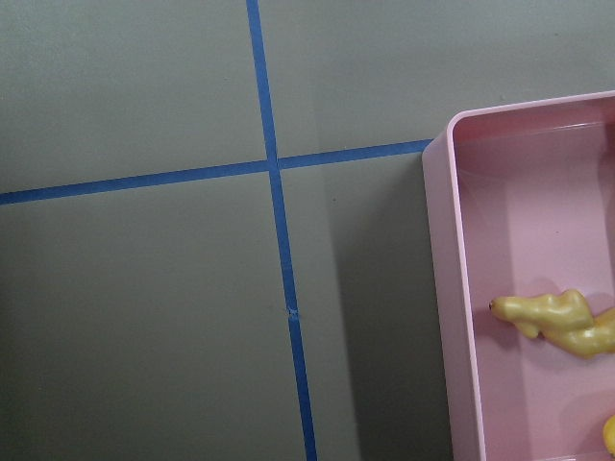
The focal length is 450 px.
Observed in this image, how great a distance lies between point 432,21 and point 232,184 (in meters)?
0.227

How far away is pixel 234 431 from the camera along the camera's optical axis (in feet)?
1.358

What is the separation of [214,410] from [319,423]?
9.7cm

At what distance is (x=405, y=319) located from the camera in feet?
1.335

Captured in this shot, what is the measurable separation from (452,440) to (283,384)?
0.164 m

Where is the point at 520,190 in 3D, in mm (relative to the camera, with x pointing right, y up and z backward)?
(188, 38, -396)

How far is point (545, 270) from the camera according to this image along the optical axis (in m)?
0.400

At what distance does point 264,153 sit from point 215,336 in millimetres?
172

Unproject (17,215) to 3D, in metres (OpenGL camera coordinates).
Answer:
(-0.260, 0.016, -0.400)

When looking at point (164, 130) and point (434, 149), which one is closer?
point (434, 149)

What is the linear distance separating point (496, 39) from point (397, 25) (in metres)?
0.088

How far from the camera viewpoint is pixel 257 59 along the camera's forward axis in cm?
39.1

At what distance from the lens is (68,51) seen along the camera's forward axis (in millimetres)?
391

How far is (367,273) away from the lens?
1.326ft

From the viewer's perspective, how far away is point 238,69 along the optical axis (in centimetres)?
39.2

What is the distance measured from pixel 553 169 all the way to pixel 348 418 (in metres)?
0.290

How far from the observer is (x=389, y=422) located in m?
0.413

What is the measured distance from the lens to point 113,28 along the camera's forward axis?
1.277 ft

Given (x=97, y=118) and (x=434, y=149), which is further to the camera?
(x=97, y=118)

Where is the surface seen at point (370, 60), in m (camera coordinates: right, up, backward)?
(0.055, 0.151, -0.392)

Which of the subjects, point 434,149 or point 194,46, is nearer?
point 434,149
